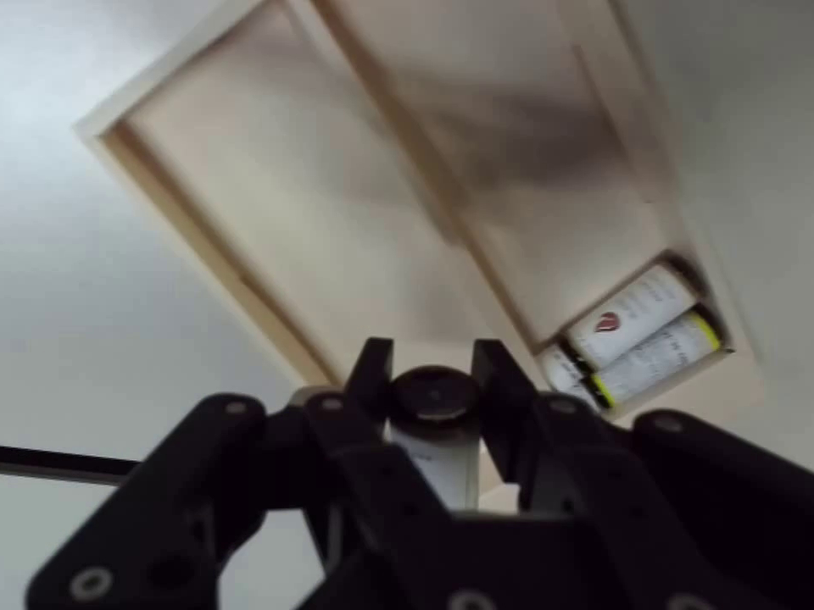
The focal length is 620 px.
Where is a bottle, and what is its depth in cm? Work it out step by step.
Location: (657, 295)
Edge pixels: (546, 376), (690, 273)
Apparent size = sqrt((690 - 546)**2 + (376 - 273)**2) = 177 px
Physical size ~ 7.9 cm
Depth = focal length * physical size / apparent size = 620 * 7.9 / 177 = 27.7 cm
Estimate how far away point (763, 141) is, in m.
0.262
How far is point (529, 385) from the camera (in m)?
0.139
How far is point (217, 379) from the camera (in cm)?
30.4
